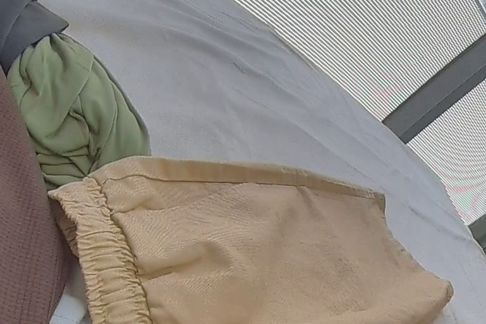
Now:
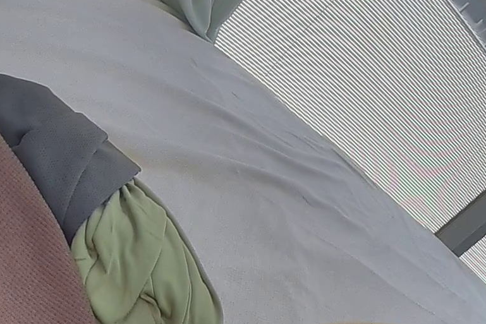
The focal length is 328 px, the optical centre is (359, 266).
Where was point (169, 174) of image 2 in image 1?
[96, 37]
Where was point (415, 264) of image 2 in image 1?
[356, 140]
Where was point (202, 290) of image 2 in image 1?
[128, 115]
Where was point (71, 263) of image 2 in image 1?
[7, 88]
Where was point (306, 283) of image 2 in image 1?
[237, 133]
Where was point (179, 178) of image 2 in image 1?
[107, 39]
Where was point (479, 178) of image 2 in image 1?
[426, 65]
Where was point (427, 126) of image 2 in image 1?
[371, 9]
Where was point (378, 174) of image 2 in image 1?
[320, 59]
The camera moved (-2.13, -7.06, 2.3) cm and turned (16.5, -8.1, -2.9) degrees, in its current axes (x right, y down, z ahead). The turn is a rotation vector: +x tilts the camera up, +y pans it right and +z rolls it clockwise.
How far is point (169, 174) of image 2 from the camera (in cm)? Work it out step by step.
Same point in image 1: (96, 37)
Lens distortion: too large to triangulate
Depth by eye ≈ 29.7 cm
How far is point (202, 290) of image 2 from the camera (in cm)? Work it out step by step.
Same point in image 1: (128, 115)
Lens distortion: too large to triangulate
Depth by eye ≈ 21.3 cm
